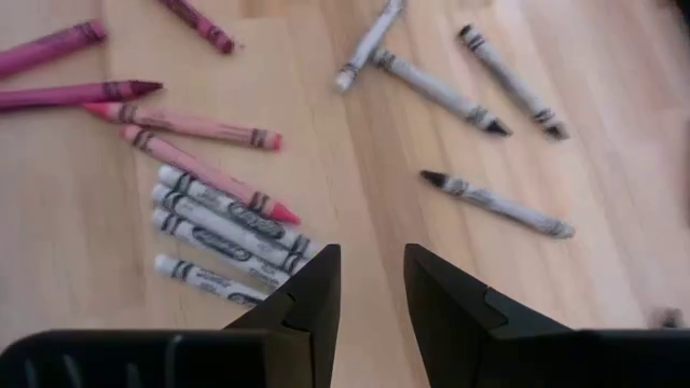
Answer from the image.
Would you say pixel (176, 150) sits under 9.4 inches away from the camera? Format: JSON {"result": true}
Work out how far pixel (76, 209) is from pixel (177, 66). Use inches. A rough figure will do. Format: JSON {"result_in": 3}
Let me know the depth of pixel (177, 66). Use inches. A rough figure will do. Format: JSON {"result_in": 7}
